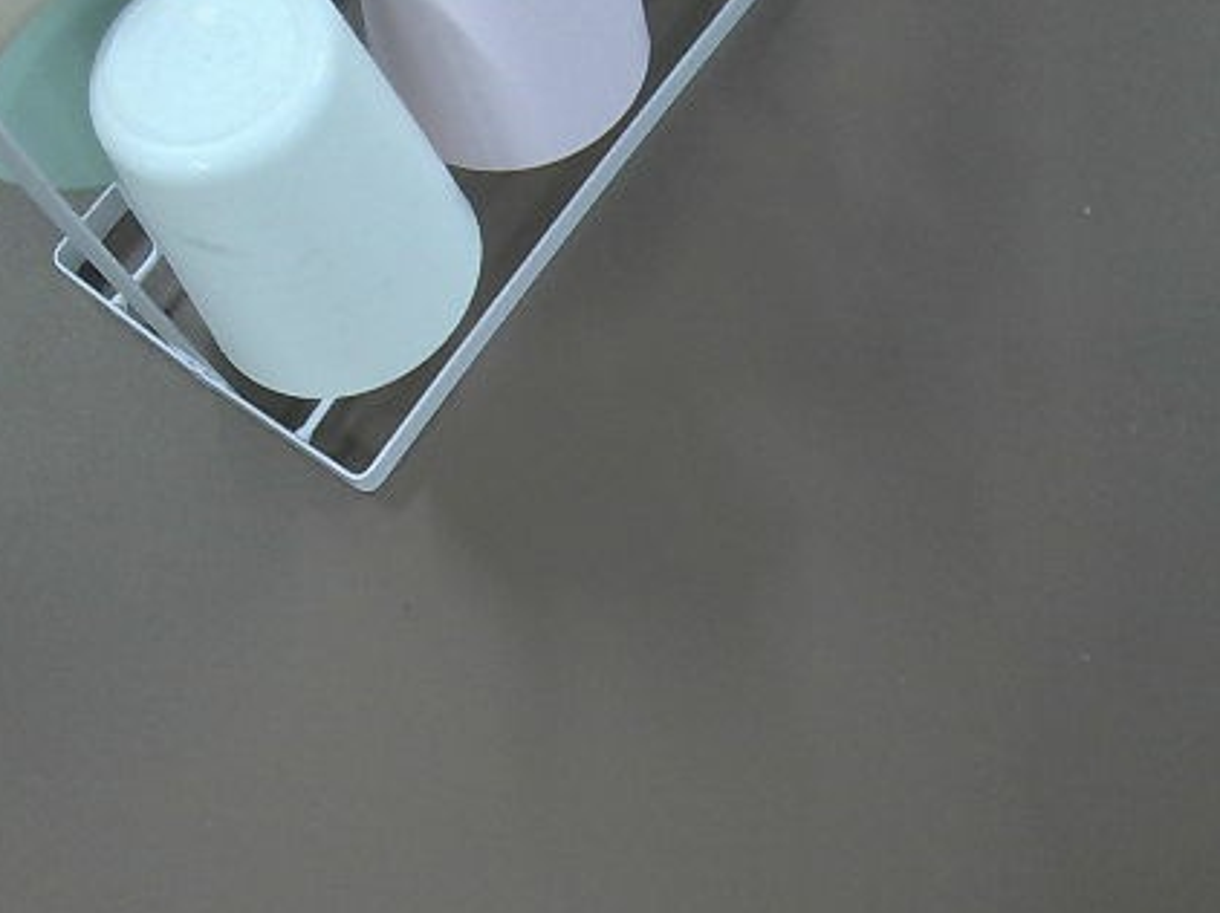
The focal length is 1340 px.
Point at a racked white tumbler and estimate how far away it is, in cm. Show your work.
Location: (313, 229)
Edge pixels: (163, 253), (399, 102)
Apparent span = sqrt((399 - 163)^2 + (253 - 102)^2) = 280 px
Actual span: about 6.3 cm
Depth = focal length * actual span / apparent span = 1340 * 6.3 / 280 = 30.1 cm
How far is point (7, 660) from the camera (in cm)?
42.7
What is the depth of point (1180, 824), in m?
0.39
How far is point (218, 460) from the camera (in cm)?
43.4
